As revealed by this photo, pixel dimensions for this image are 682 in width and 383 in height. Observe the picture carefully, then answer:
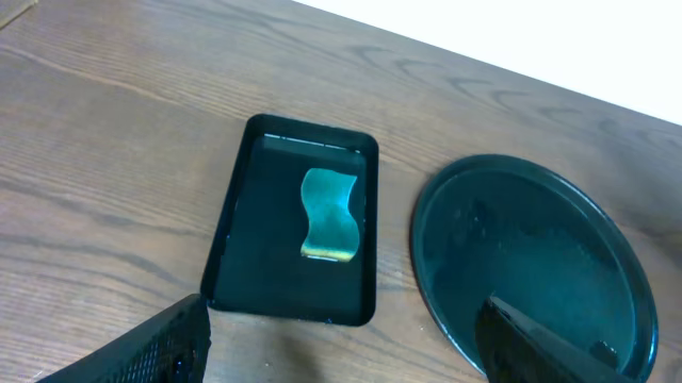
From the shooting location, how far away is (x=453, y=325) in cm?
42.5

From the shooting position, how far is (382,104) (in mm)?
599

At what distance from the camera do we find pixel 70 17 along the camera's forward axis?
1.822 feet

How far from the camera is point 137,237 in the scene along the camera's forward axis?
40.5 centimetres

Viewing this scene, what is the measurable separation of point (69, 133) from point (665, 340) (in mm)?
860

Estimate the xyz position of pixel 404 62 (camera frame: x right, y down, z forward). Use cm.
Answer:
(11.8, -25.2, 67.1)

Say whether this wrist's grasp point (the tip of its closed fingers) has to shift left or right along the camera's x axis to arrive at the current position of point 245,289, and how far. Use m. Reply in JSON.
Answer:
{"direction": "left", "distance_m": 0.112}

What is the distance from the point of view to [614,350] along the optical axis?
45.2 cm

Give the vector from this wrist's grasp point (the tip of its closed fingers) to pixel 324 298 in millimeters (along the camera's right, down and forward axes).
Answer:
(-22, 94, 316)

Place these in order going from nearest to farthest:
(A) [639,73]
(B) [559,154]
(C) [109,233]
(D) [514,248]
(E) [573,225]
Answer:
(C) [109,233]
(D) [514,248]
(E) [573,225]
(B) [559,154]
(A) [639,73]

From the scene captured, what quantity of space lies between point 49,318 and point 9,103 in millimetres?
306

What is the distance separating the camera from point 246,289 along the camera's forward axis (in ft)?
1.303

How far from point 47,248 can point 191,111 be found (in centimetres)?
24.7

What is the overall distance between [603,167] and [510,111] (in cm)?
19.8

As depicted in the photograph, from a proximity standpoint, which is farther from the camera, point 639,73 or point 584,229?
point 639,73

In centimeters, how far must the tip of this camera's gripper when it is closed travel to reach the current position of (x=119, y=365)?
5.2

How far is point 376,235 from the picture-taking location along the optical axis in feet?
1.403

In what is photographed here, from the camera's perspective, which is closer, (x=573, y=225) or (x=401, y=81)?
(x=573, y=225)

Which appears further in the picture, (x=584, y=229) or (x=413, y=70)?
(x=413, y=70)

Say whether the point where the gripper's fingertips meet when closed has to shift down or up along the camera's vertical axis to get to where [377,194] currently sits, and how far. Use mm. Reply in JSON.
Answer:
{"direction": "up", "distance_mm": 30}

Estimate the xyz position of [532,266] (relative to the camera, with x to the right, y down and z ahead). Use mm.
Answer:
(270, 108, 493)

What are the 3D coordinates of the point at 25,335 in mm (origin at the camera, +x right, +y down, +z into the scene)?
(-312, 141, 336)

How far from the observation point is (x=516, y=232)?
51.8 centimetres

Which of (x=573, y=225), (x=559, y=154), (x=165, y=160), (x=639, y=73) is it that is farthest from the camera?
(x=639, y=73)

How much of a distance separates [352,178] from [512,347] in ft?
1.306

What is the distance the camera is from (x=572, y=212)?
1.847 ft

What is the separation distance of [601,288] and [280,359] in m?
0.462
